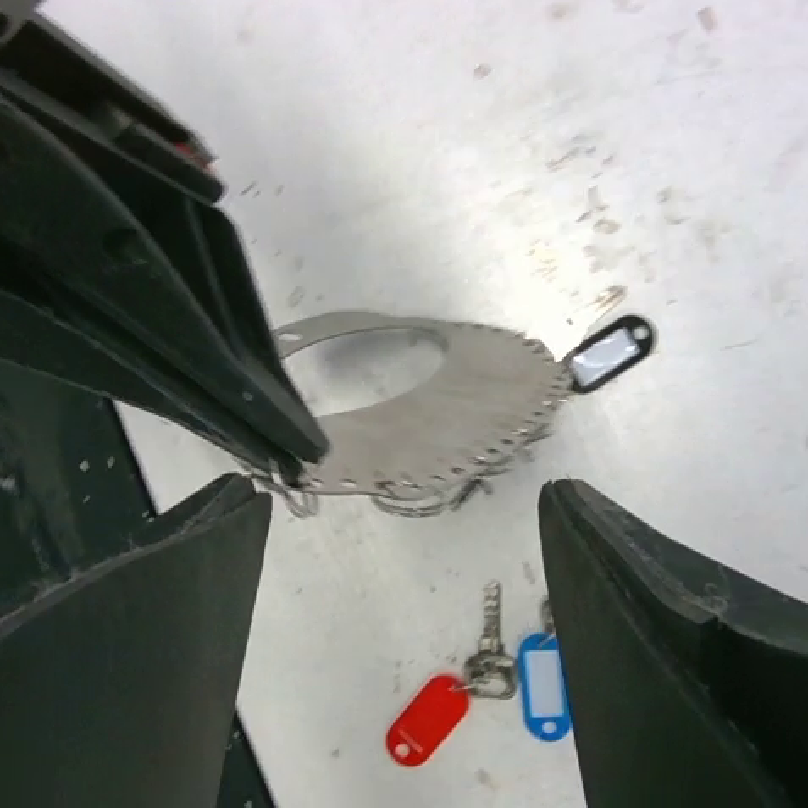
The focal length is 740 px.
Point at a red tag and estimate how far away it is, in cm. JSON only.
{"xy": [427, 722], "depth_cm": 33.7}
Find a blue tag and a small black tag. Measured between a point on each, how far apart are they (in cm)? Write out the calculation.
Blue tag: at (542, 686), depth ≈ 33.3 cm
Small black tag: at (607, 354), depth ≈ 34.4 cm
Offset across the image ≈ 15.4 cm
Depth offset = 34.4 - 33.3 = 1.1 cm
Total distance = sqrt(offset across the image^2 + depth offset^2) = sqrt(15.4^2 + 1.1^2) = 15.4 cm
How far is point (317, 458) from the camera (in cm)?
20.3
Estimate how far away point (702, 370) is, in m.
0.34
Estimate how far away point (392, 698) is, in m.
0.34
